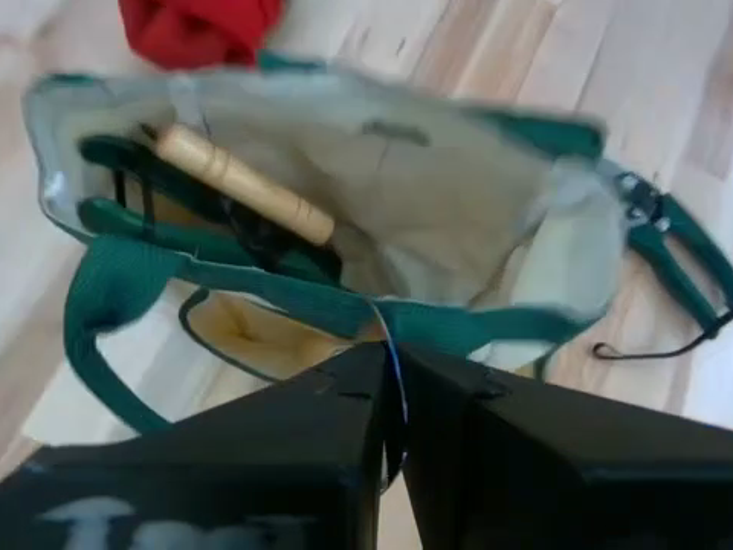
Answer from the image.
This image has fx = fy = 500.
Input: Is the wooden trowel handle seen at 243,184 nearer to the camera than pixel 321,49, or the other way round?
Output: the wooden trowel handle seen at 243,184
Input: Is it more than 14 centimeters from the camera to pixel 417,181? True or false?
Output: true
Input: Pixel 187,327 is how far from the camera? A rough figure will do.
Output: about 29 centimeters
Input: Pixel 660,394 or pixel 639,32: which one is nearer the camera?
Output: pixel 660,394
Input: Find the distance between pixel 715,417 and the camera. A rough figure will do.
Output: about 35 centimeters
Input: What depth would a depth sensor at the camera report for pixel 544,74? A rough figure will do.
Output: about 39 centimeters
